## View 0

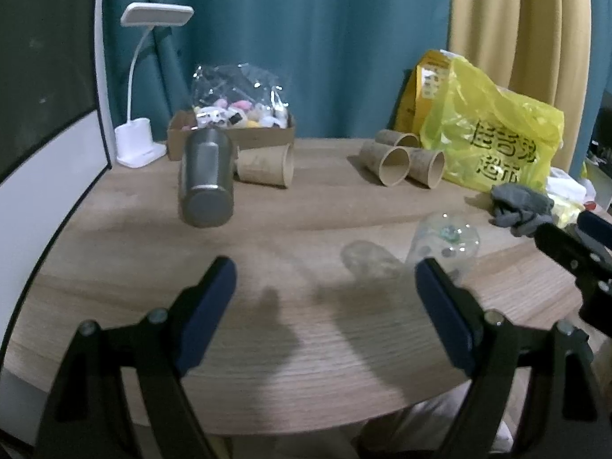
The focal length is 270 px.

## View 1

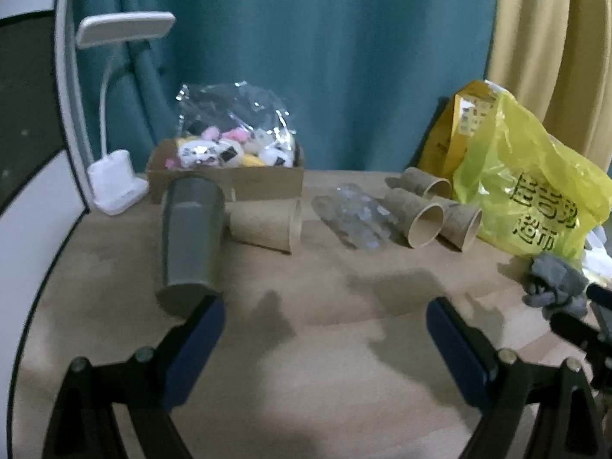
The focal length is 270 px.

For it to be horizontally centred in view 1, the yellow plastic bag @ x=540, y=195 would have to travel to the left.
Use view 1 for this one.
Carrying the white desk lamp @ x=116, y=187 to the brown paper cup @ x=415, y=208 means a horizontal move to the right in the frame.
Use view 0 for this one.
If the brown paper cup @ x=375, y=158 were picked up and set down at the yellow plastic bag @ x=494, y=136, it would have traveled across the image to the right.
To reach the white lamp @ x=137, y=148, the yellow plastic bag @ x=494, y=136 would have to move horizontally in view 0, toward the left.
